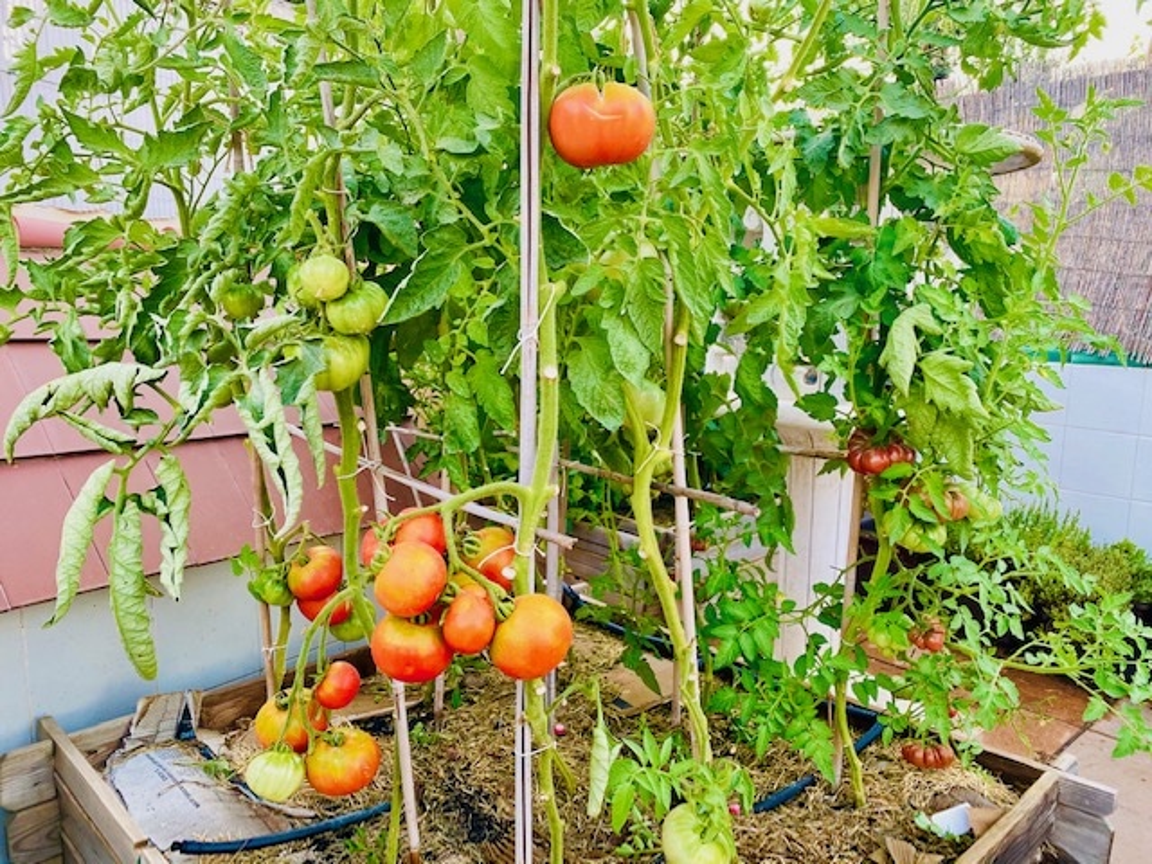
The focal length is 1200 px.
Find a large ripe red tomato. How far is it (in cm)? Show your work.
Location: (600, 125)
Edge pixels: (548, 128), (654, 121)
Apparent span = sqrt((654 - 548)^2 + (128 - 121)^2) = 106 px
Physical span ≈ 7.6 cm
Depth = focal length * physical span / apparent span = 1200 * 7.6 / 106 = 86.0 cm
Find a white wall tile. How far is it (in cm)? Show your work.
Location: (1098, 461)
Edge pixels: (1064, 454), (1133, 470)
Apparent span = sqrt((1133 - 1064)^2 + (470 - 454)^2) = 71 px
Physical span ≈ 16.8 cm
Depth = focal length * physical span / apparent span = 1200 * 16.8 / 71 = 283.9 cm
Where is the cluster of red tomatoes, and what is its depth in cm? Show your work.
Location: (458, 605)
Edge pixels: (362, 562), (567, 650)
Apparent span = sqrt((567 - 362)^2 + (650 - 562)^2) = 223 px
Physical span ≈ 16.4 cm
Depth = focal length * physical span / apparent span = 1200 * 16.4 / 223 = 88.3 cm
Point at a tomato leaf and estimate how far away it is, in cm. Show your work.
Location: (130, 589)
Edge pixels: (123, 503), (143, 677)
Apparent span = sqrt((143 - 123)^2 + (677 - 503)^2) = 175 px
Physical span ≈ 12.4 cm
Depth = focal length * physical span / apparent span = 1200 * 12.4 / 175 = 85.0 cm
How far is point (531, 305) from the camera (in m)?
0.903
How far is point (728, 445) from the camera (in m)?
1.350
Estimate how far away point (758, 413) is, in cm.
131.0
